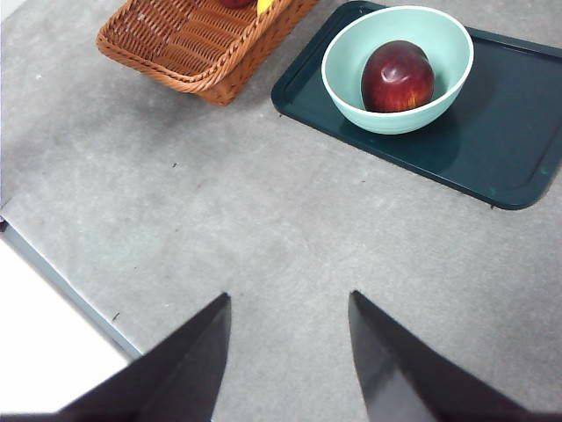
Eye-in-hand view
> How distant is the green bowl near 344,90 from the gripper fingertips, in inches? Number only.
11.1
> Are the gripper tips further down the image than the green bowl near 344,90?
yep
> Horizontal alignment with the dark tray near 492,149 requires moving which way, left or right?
right
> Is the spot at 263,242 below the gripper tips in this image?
nope
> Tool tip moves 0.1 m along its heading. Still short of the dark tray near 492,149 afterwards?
yep
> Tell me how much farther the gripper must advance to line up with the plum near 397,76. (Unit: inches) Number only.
9.0
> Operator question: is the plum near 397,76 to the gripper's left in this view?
nope
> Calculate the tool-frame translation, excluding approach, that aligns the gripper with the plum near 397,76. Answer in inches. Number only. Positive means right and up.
[3.4, 2.2]
